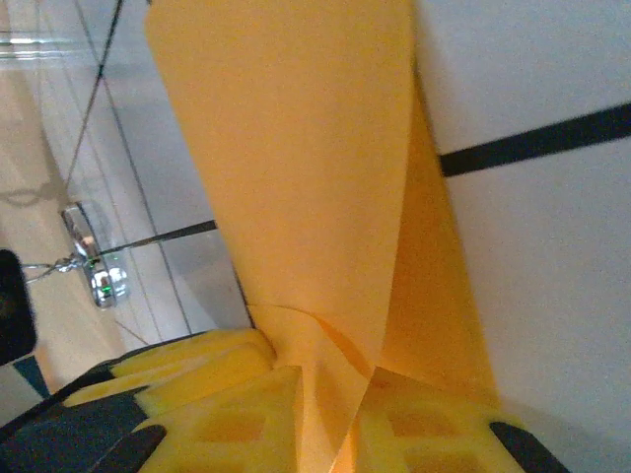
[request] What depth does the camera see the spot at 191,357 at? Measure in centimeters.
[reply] 14.2 cm
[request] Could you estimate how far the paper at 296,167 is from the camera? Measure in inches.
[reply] 3.8 in
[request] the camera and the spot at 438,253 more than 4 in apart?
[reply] No
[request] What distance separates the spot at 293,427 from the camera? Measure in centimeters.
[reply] 7.0 cm
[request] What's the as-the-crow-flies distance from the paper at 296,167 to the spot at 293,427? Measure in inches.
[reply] 2.3 in
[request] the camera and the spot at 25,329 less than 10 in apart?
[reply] Yes
